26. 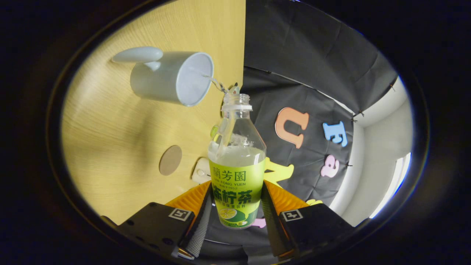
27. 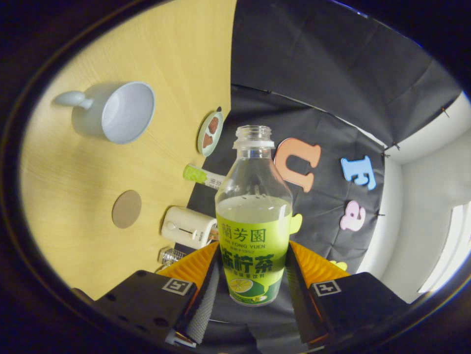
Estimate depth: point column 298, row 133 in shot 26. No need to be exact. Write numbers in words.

eight hundred thirty-six millimetres

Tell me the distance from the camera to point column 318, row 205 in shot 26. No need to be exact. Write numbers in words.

sixty-nine millimetres

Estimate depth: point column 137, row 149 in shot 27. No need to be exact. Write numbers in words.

three hundred forty-one millimetres

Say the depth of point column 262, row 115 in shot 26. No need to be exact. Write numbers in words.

eight hundred twenty-four millimetres

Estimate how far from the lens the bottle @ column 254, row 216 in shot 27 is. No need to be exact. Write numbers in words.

one hundred nine millimetres

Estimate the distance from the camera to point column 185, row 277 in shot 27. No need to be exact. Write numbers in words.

eighty-eight millimetres

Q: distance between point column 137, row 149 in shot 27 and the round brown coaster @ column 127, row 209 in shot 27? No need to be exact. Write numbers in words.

one hundred eighty-nine millimetres

